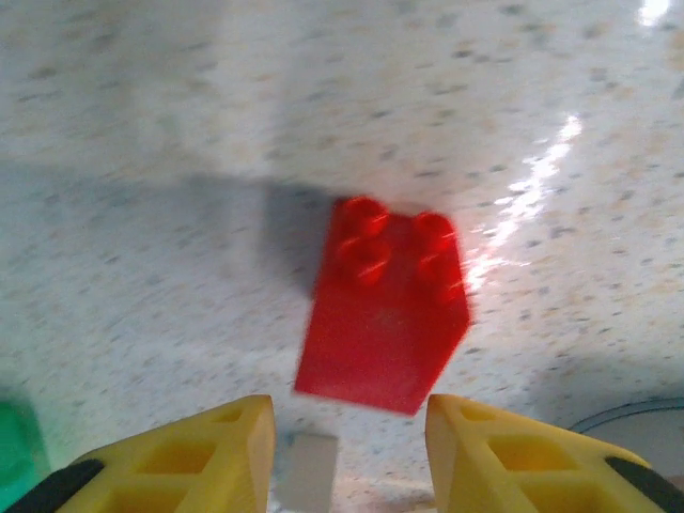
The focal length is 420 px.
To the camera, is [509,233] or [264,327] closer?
[509,233]

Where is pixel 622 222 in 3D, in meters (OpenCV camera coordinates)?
(0.067, -0.009, 0.099)

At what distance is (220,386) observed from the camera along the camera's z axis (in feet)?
0.532

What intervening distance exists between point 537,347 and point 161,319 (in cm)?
12.2

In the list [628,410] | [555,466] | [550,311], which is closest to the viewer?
[555,466]

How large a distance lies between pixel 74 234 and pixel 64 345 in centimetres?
6.0

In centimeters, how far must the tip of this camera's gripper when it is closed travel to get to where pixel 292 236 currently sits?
4.8

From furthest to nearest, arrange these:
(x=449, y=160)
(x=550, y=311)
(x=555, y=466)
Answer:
(x=550, y=311)
(x=449, y=160)
(x=555, y=466)

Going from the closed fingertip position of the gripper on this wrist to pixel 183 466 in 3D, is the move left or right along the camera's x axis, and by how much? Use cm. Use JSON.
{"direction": "left", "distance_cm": 2.9}

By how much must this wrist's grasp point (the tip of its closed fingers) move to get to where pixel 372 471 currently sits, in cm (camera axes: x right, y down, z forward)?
(1.2, 6.5, 10.3)

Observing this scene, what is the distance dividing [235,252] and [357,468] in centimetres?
13.2

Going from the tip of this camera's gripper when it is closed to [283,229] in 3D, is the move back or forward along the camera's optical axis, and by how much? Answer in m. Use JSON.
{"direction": "forward", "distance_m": 0.018}

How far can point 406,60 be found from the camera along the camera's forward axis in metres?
0.081

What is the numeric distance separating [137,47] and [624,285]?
13.0 cm

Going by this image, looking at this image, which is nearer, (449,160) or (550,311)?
(449,160)

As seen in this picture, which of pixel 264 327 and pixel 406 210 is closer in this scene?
pixel 406 210

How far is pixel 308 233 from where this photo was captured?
0.111m

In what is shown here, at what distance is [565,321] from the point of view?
0.121 meters

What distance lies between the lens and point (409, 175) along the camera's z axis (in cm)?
9.7

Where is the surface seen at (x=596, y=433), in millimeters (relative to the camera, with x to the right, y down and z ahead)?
(90, 61, 147)

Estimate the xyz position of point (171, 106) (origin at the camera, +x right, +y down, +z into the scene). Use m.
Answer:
(-0.038, -0.034, 0.092)

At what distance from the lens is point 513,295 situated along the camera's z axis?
117mm

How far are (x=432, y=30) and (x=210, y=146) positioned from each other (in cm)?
5.4

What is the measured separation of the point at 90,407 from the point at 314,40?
0.184 m

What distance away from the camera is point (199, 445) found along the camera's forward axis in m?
0.070

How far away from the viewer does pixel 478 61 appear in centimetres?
8.0

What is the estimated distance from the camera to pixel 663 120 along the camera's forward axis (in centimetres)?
8.3
